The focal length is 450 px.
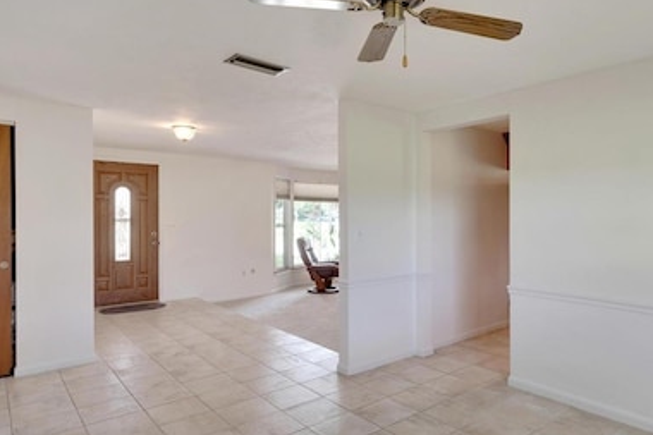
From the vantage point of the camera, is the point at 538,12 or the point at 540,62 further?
the point at 540,62

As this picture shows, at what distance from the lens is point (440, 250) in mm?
4473

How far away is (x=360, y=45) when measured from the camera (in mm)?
2589

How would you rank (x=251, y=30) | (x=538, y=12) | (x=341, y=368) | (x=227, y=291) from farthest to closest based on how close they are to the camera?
(x=227, y=291), (x=341, y=368), (x=251, y=30), (x=538, y=12)

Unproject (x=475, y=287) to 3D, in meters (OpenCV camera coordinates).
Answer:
(1.68, 0.79, 4.81)

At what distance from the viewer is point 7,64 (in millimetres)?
3324

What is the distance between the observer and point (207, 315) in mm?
6363

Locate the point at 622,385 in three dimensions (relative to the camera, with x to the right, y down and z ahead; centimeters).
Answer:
(196, 112, 267)

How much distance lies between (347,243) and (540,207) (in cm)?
161

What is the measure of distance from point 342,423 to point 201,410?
1031 mm

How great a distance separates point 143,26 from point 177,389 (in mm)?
2654

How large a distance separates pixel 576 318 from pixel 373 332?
175 cm

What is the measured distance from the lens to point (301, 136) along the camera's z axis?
566 cm

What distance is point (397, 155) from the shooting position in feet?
13.7

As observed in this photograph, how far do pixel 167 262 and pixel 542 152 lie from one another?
6033 millimetres

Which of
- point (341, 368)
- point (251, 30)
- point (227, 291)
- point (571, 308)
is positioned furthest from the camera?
point (227, 291)

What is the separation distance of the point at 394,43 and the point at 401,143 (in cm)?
171

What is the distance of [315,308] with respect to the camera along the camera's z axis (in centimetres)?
693

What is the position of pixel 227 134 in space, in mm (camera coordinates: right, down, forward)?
(-1123, -1002, 5738)

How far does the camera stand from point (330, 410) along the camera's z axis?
126 inches

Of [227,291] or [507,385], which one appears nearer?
[507,385]

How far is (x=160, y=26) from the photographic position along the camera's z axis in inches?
98.3

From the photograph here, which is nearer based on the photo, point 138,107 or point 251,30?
point 251,30
